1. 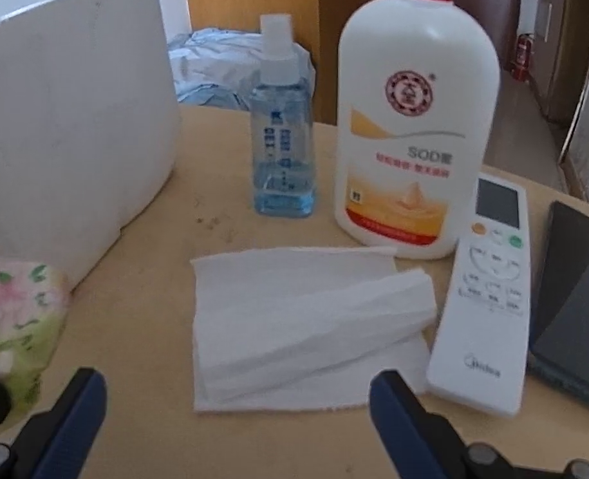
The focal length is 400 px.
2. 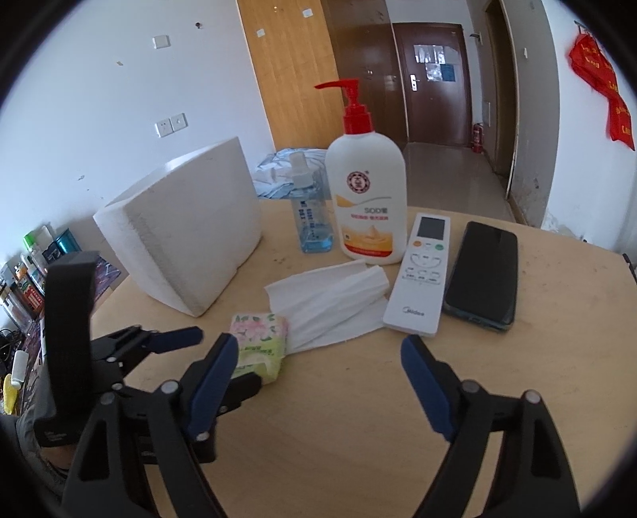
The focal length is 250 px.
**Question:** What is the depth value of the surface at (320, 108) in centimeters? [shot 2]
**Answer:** Depth: 130.0 cm.

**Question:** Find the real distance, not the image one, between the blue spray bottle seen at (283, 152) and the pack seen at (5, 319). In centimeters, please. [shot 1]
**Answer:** About 17.5 cm apart.

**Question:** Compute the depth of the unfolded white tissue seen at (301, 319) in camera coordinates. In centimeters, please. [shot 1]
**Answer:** 17.8 cm, roughly.

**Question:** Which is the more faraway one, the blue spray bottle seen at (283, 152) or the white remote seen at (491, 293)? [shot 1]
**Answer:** The farther one is the blue spray bottle.

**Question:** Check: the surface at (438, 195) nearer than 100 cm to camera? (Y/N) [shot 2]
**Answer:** N

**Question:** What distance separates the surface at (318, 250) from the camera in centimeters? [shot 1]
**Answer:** Roughly 21.8 cm.

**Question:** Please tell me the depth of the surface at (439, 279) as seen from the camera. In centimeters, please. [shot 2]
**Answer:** Roughly 21.7 cm from the viewpoint.

